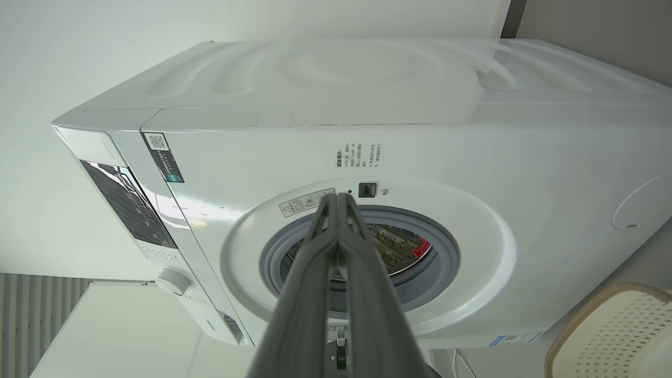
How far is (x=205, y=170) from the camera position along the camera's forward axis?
0.955 feet

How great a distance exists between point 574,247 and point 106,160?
0.653 meters

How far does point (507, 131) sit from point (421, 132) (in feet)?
0.297

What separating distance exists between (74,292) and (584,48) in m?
2.496

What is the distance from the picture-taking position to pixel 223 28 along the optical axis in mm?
713

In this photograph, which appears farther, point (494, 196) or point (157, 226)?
point (157, 226)

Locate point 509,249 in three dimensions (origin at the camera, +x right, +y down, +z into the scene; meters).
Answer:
(0.268, 0.096, 0.387)

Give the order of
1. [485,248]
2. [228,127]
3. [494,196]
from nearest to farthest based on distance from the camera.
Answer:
[228,127]
[494,196]
[485,248]

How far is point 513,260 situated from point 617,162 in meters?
0.191

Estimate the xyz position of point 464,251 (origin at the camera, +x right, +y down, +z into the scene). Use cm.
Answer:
(21.3, 10.7, 41.7)

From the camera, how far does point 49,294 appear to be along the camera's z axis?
1372 millimetres

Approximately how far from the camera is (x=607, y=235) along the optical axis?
365 millimetres

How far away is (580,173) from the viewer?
0.294m

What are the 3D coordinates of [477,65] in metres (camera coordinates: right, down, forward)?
(0.251, -0.211, 0.443)

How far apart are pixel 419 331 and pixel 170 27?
1018 millimetres

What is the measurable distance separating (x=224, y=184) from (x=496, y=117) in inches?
12.11

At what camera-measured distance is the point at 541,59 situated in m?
0.488

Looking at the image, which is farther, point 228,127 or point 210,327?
point 210,327

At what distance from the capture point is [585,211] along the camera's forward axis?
1.093ft

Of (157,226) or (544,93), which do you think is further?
(157,226)

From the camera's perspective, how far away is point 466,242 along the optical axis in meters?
0.404

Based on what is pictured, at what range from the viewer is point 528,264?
15.94 inches

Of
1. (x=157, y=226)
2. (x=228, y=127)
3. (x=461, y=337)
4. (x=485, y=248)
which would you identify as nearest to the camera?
(x=228, y=127)
